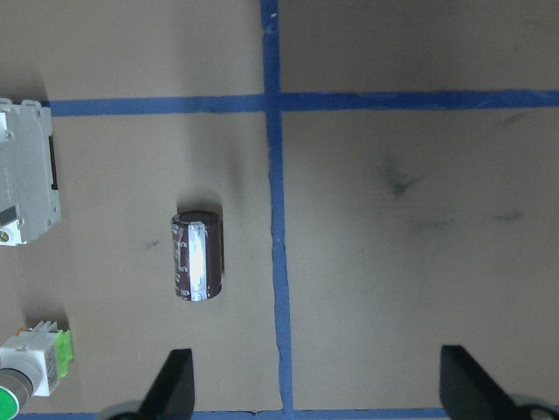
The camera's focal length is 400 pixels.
Assuming the fingertips can cover 50 centimetres in a straight line, is the white-grey switch block at column 23, row 171 close enough for them to reach?
[A] Yes
[B] No
Answer: [A] Yes
is the green-capped button at column 31, row 372 to the right of the robot's gripper?
[A] Yes
[B] No
Answer: [B] No
Tell me if the capacitor at column 197, row 255 is on the left or right side of the fingertips as seen in the image.
[A] left
[B] right
Answer: [A] left
Toward the capacitor at column 197, row 255, does the green-capped button at column 31, row 372 need to move up or down in the image?
[A] down
[B] up
Answer: [B] up
